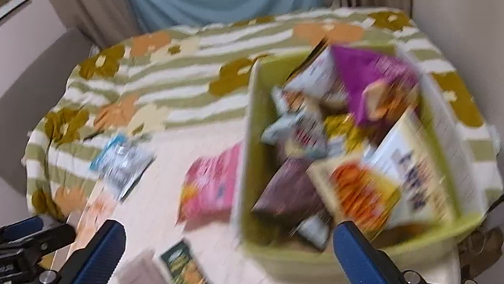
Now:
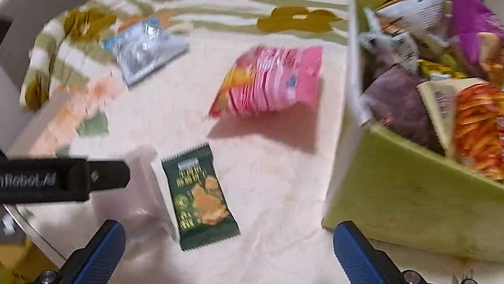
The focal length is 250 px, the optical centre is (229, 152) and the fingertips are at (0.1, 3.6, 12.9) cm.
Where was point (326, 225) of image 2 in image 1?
[270, 273]
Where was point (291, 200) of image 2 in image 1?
[244, 263]
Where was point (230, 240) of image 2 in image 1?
out of view
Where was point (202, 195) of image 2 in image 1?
[189, 273]
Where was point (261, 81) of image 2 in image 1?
[201, 196]
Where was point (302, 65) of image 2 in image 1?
[229, 168]
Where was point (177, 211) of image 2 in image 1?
out of view
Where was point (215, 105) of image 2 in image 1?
[180, 214]
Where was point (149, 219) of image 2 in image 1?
out of view
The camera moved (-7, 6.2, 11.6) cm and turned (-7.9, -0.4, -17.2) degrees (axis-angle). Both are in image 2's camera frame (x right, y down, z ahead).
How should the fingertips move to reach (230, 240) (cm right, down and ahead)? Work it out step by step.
Same point in image 1: out of view, so can't triangulate
Depth ~ 19.3 cm
Right of the camera ~ 0.1 cm
Down from the camera ~ 7.1 cm
Offset = (right, down, depth) - fingertips = (0.1, 7.1, 19.3) - (0.1, 3.6, 12.9) = (0.0, 3.5, 6.4) cm
Between the fingers? no
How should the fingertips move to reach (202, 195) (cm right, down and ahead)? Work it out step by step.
Same point in image 1: (189, 273)
Lens distortion: too large to triangulate
Depth ~ 21.3 cm
Right of the camera = (x - centre x) * depth / focal length = (202 - 229) * 21.3 / 250 = -2.3 cm
Down from the camera = (y - centre y) * depth / focal length = (195 - 152) * 21.3 / 250 = 3.7 cm
Offset = (right, down, depth) - fingertips = (-2.3, 3.7, 21.3) - (0.1, 3.6, 12.9) = (-2.4, 0.1, 8.4) cm
Between the fingers? no
